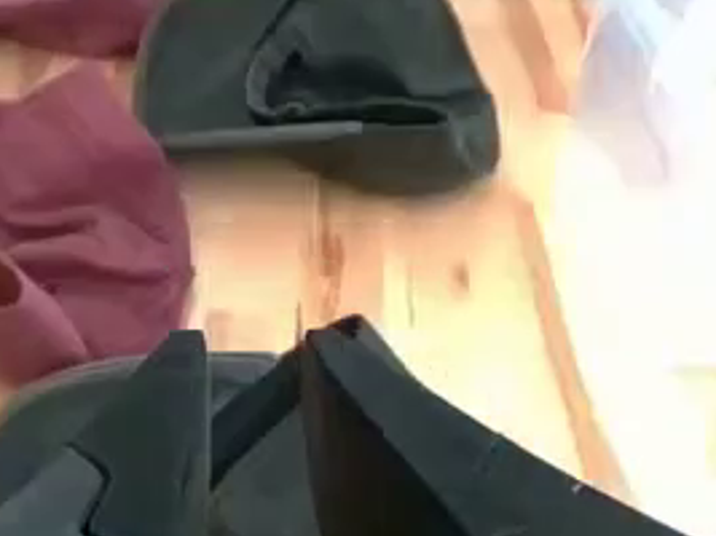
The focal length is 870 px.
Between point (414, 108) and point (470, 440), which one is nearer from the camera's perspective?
point (470, 440)

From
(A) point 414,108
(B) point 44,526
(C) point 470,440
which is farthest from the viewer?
(A) point 414,108

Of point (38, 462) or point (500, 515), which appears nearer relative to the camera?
point (500, 515)

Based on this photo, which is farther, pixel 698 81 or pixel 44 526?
pixel 698 81

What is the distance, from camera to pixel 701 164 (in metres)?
0.349

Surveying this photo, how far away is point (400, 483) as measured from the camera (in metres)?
0.080

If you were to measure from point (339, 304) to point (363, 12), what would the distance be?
0.196 meters

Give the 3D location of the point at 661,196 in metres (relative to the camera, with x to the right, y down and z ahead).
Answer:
(0.122, -0.030, 0.390)

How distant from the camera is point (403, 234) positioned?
1.608 feet

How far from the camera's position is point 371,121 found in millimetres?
468

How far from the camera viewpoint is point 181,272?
425mm

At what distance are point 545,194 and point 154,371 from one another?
46.4 centimetres

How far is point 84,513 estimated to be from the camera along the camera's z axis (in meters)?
0.062

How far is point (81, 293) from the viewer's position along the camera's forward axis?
1.311 ft

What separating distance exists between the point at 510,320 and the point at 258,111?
18.5 centimetres

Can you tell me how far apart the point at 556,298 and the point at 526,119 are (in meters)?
0.166

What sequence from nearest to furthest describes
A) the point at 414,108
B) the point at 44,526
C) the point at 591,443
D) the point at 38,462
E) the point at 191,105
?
the point at 44,526 < the point at 38,462 < the point at 591,443 < the point at 414,108 < the point at 191,105

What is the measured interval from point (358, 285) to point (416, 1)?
0.644ft

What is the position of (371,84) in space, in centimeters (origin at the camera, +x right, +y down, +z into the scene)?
(0.6, -11.3, 54.2)

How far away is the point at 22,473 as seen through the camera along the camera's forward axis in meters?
0.326

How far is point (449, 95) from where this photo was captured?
55.7 cm

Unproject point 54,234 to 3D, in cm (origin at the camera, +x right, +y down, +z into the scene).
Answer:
(-15.4, -1.7, 42.5)

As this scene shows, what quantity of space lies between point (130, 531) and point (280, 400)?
268mm
